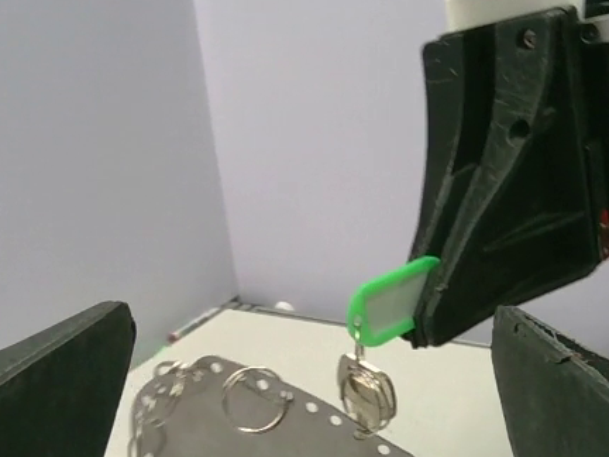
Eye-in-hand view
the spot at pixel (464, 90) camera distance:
23.3 cm
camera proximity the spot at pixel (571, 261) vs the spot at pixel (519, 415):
The spot at pixel (519, 415)
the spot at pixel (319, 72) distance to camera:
95.5 cm
